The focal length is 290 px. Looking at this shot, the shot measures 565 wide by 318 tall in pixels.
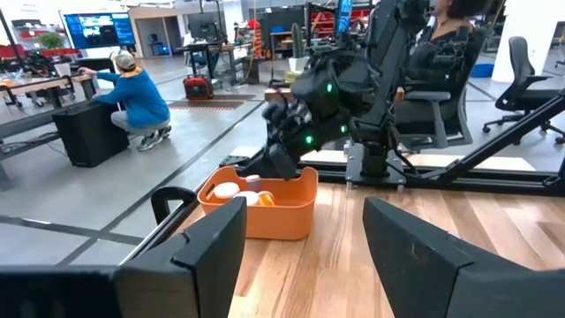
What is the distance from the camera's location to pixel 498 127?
291.8cm

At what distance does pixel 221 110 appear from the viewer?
4422 millimetres

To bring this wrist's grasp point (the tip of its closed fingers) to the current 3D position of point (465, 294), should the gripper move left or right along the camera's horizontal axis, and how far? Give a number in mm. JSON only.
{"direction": "right", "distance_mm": 26}

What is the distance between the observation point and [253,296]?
0.387 m

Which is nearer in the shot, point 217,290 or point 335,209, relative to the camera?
point 217,290

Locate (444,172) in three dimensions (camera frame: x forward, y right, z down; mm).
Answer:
(574, 323, 23)

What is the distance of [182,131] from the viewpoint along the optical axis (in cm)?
367.8

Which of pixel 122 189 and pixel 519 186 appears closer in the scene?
pixel 519 186

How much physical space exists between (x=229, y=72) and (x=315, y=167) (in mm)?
5408

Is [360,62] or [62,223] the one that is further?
[62,223]

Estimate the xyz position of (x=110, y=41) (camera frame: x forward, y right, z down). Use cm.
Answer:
(367.1, -225.1, -156.1)

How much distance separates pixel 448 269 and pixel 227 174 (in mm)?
535

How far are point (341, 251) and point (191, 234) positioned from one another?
417 millimetres

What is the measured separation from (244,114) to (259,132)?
0.845m

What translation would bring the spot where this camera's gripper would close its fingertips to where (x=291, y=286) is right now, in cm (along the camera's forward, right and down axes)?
(28.8, 0.0, 15.5)

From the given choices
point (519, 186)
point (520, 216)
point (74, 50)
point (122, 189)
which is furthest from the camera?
point (74, 50)

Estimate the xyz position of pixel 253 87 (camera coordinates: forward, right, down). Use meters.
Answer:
(5.564, -0.595, -1.431)

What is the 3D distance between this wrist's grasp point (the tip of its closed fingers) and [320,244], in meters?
0.384

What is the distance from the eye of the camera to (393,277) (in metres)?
0.084

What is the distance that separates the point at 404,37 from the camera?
0.446m

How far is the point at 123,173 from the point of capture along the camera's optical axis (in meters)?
2.687

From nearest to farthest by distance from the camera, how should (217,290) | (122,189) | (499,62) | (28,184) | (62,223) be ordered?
(217,290)
(62,223)
(122,189)
(28,184)
(499,62)

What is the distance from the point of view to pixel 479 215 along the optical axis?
1.668ft

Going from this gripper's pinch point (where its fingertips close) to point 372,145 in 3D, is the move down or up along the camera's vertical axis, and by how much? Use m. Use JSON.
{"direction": "up", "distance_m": 0.053}

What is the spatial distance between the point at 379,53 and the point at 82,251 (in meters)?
2.018

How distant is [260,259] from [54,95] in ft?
11.824

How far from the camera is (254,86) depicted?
5696 millimetres
